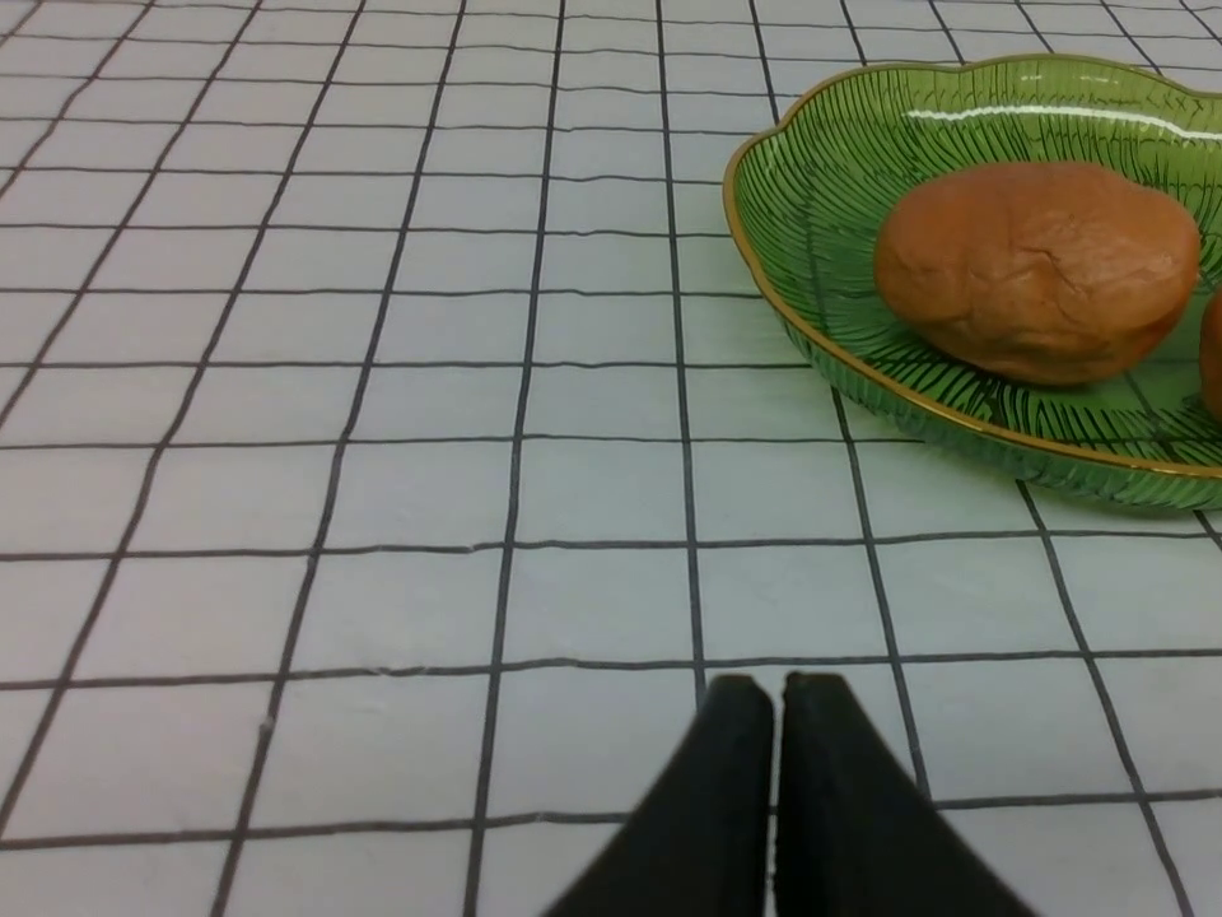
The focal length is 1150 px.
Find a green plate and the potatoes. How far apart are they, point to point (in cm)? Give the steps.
Green plate: at (816, 192), depth ≈ 42.3 cm
Potatoes: at (1039, 268), depth ≈ 31.8 cm
Gap across the image ≈ 7.3 cm
Depth gap = 42.3 - 31.8 = 10.5 cm
Distance = sqrt(gap across the image^2 + depth gap^2) = sqrt(7.3^2 + 10.5^2) = 12.8 cm
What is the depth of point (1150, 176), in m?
0.448
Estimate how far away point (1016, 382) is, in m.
0.362
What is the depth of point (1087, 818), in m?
0.250
